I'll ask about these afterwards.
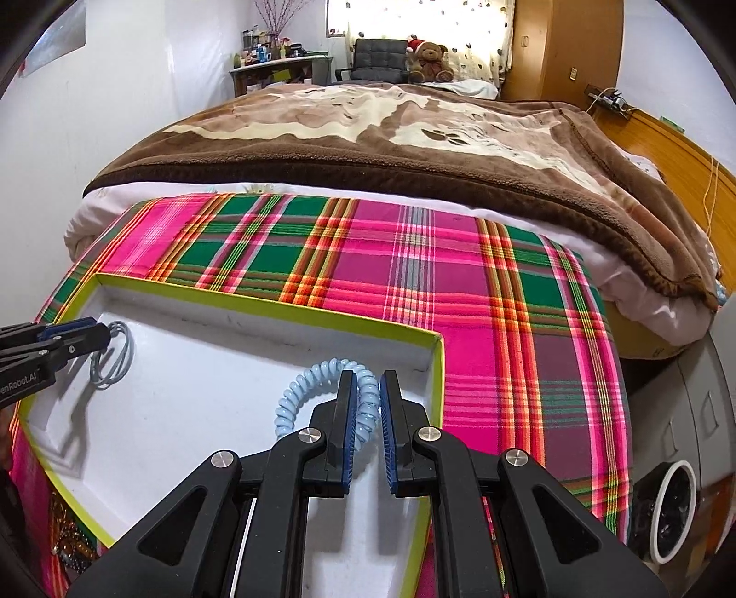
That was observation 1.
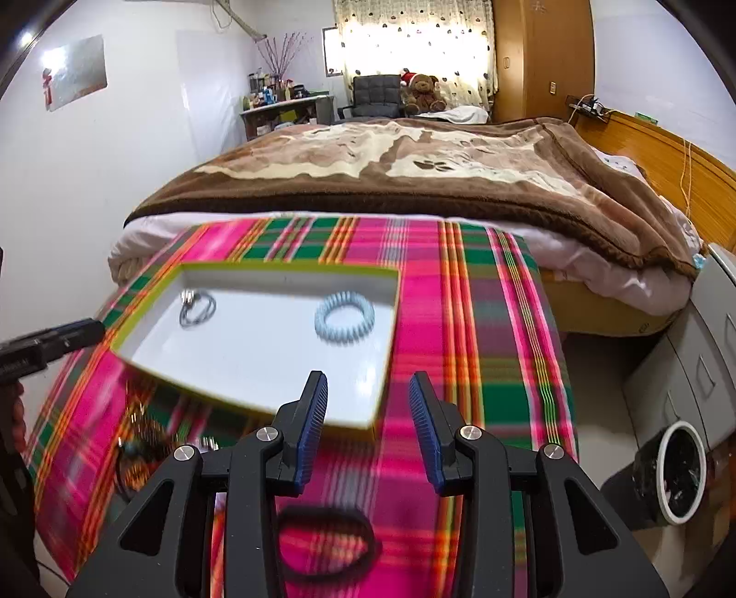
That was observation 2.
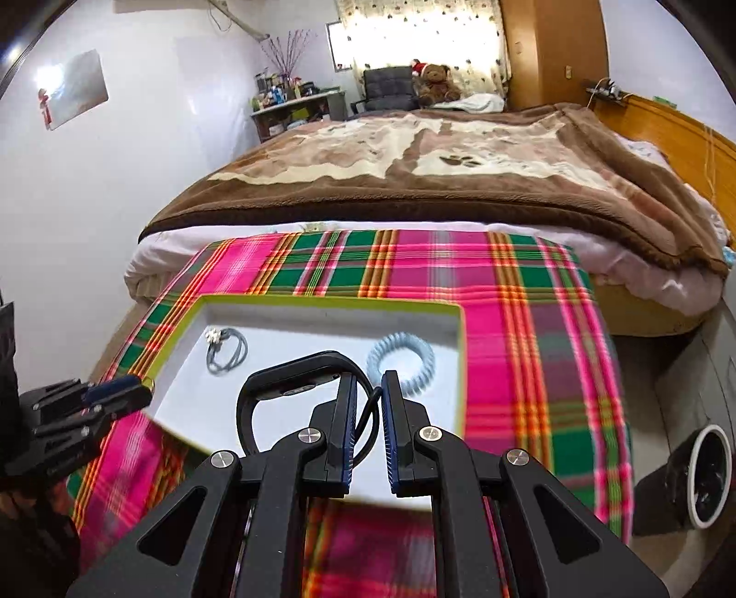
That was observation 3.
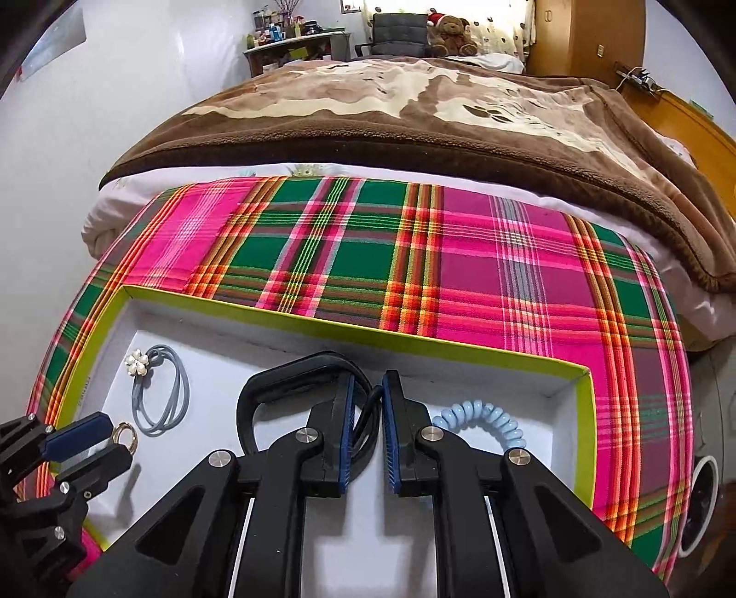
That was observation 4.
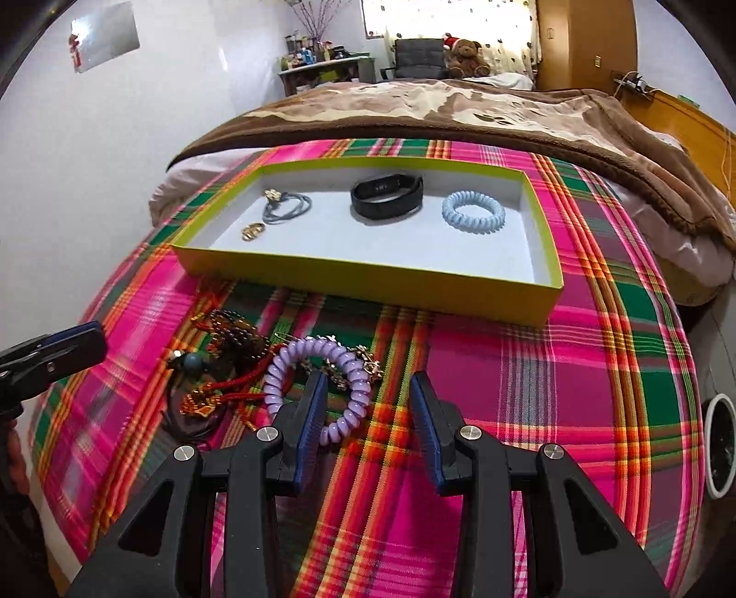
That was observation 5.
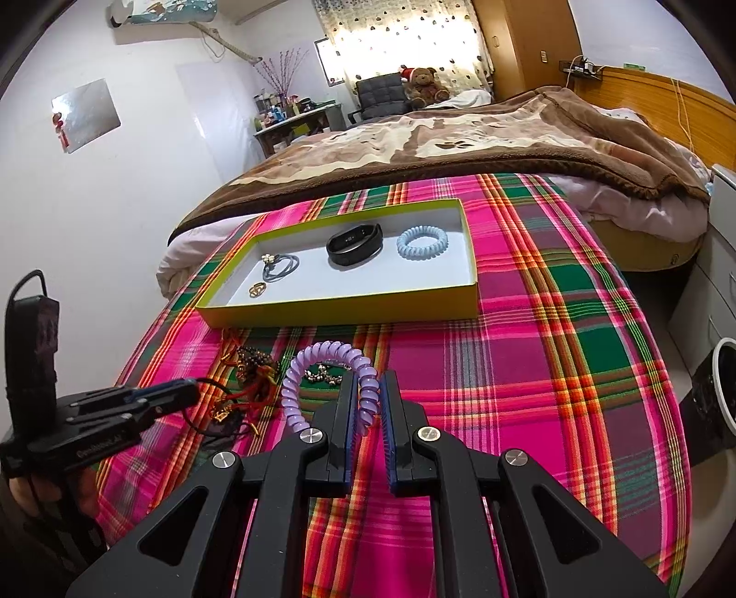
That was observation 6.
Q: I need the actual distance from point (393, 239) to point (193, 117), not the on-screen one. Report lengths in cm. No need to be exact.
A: 210 centimeters.
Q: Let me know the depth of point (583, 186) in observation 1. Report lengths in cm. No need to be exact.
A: 52 centimeters.
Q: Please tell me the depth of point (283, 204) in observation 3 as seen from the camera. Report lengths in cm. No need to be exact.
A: 52 centimeters.
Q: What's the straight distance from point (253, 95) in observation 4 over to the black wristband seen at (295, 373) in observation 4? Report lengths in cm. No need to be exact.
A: 84 centimeters.
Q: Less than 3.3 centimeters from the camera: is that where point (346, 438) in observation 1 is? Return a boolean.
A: False
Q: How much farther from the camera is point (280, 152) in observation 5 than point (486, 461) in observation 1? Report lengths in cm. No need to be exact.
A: 33 centimeters.
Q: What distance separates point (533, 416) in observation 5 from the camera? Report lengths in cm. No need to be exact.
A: 11 centimeters.
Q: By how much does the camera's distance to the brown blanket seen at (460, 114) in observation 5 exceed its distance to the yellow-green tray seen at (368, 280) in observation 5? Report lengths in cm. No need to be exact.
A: 54 centimeters.
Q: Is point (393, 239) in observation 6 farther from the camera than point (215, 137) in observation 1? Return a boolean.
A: False
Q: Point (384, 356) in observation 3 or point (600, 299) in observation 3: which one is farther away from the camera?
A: Point (600, 299) in observation 3.
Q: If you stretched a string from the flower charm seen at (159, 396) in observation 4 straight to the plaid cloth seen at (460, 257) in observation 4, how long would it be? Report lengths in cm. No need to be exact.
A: 21 centimeters.
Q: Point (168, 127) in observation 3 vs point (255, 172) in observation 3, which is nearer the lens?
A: Point (255, 172) in observation 3.
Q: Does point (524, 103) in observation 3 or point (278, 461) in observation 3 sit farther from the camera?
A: Point (524, 103) in observation 3.
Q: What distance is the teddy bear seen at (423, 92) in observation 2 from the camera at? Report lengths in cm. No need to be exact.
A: 183 centimeters.
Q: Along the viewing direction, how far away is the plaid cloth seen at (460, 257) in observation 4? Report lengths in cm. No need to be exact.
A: 17 centimeters.
